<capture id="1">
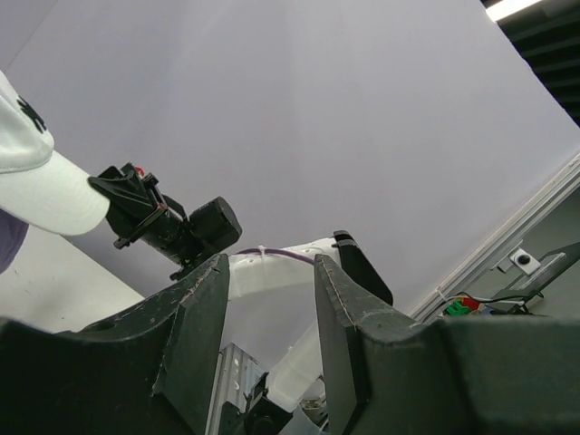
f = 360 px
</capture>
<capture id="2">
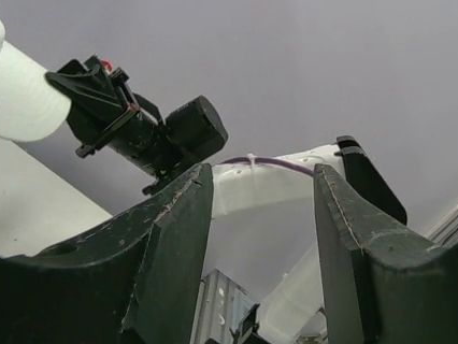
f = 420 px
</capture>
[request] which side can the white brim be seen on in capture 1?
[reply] left
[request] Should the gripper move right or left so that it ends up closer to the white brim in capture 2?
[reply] left
